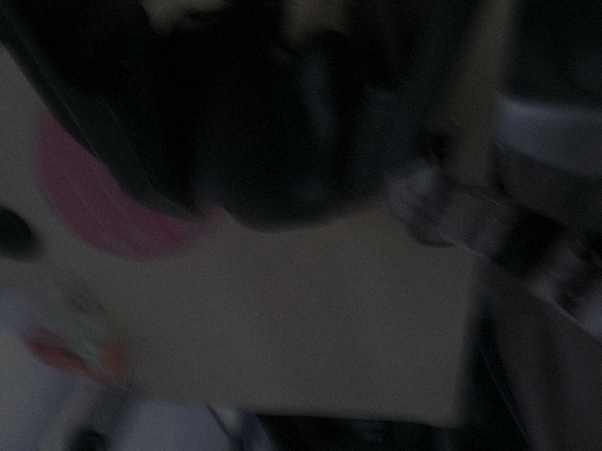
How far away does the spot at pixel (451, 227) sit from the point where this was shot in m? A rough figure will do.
0.35m
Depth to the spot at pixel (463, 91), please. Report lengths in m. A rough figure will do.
0.36m
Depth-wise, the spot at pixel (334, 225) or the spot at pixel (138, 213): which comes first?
The spot at pixel (138, 213)
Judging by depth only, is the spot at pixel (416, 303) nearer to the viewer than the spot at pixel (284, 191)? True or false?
False
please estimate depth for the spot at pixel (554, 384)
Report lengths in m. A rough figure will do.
0.75m
